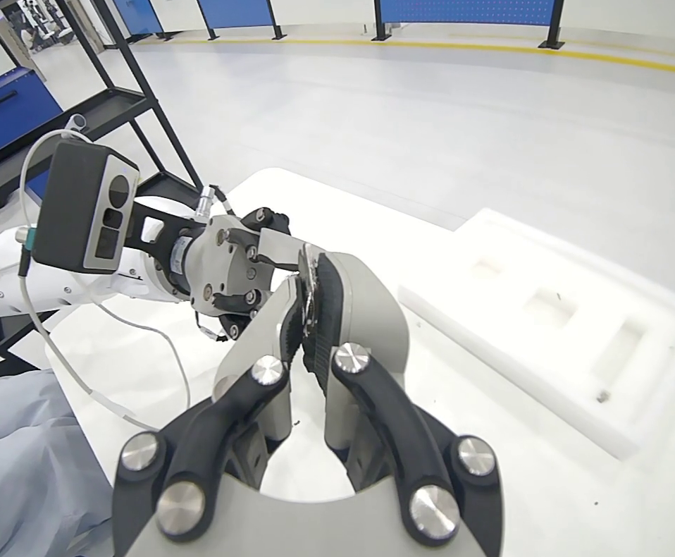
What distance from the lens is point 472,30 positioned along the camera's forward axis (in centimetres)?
300.5

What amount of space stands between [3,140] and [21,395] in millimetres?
1531

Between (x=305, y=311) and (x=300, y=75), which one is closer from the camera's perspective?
(x=305, y=311)

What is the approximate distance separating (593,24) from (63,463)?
376.3 cm

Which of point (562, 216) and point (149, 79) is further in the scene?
point (149, 79)

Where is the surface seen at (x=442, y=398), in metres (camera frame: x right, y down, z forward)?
(0.123, 0.143, 0.405)

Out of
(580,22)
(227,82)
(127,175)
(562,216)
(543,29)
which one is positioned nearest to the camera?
(127,175)

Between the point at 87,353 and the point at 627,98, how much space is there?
2.71 meters

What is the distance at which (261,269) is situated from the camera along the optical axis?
230mm

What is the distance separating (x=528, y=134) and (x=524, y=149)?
16.1cm

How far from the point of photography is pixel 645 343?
1.224 ft

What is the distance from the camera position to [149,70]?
4.22 meters

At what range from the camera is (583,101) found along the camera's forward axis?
191.0 centimetres

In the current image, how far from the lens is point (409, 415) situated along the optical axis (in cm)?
7.5

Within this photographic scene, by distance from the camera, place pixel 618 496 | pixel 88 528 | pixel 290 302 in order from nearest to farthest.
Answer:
pixel 290 302 → pixel 618 496 → pixel 88 528

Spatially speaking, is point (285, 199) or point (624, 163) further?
point (624, 163)

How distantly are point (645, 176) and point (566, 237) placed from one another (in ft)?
1.81

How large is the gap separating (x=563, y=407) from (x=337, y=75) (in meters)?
3.13

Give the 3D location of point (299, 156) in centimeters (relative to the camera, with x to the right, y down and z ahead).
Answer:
(-25.3, -75.3, 206.0)

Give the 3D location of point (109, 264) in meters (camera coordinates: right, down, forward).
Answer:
(-0.134, -0.008, 0.187)

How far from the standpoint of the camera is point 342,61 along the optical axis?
305.1 cm

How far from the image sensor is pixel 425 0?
2.96 m

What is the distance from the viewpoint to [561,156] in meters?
1.61
